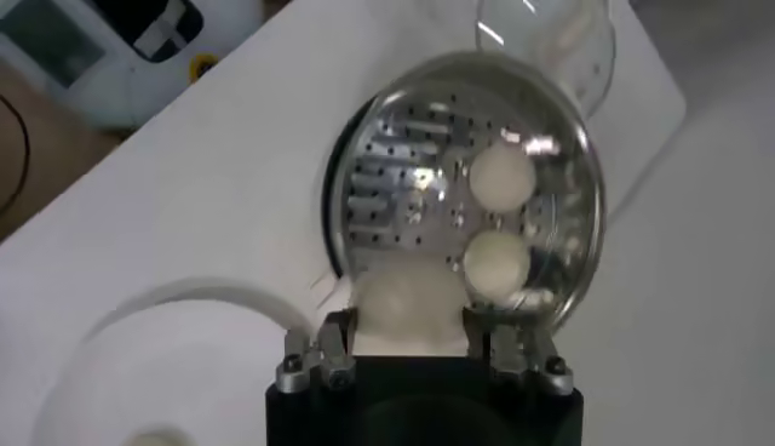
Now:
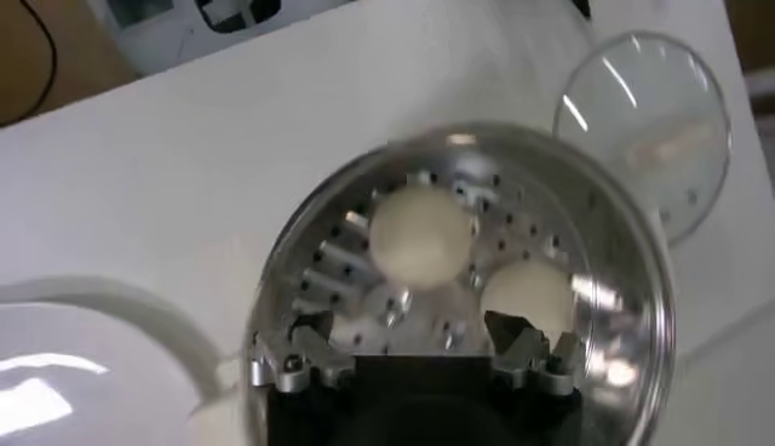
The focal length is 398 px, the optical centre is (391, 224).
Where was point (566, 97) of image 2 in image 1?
[480, 22]
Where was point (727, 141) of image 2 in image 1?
[607, 16]
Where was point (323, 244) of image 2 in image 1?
[354, 180]
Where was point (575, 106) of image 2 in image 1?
[488, 27]
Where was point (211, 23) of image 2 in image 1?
[147, 57]
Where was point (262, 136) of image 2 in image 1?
[263, 129]
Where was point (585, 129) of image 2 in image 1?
[501, 42]
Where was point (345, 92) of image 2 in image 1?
[313, 74]
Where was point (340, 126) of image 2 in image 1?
[319, 101]
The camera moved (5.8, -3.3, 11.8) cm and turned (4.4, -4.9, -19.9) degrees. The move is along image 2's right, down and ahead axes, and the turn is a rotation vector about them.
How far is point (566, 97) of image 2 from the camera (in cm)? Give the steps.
Same point in image 1: (480, 22)
Lens distortion: small
Corrected for the turn = (480, 22) rotated by (-4.4, 4.9, 19.9) degrees = (571, 101)
Parallax in x = 571 - 566 = 5 px, too small to triangulate
Depth by eye ≈ 49.8 cm
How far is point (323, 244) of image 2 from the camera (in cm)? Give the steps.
Same point in image 1: (354, 180)
Lens distortion: small
Corrected for the turn = (354, 180) rotated by (-4.4, 4.9, 19.9) degrees = (399, 206)
Parallax in x = 399 - 323 = 76 px
Pixels from centre = 399 - 391 = 8 px
Depth = (focal length × move right - pixels from centre × move ahead) / parallax = (398 × 5.8 - 8 × 11.8) / 76 = (2308.4 - 94.4) / 76 = 2214 / 76 = 29.1 cm
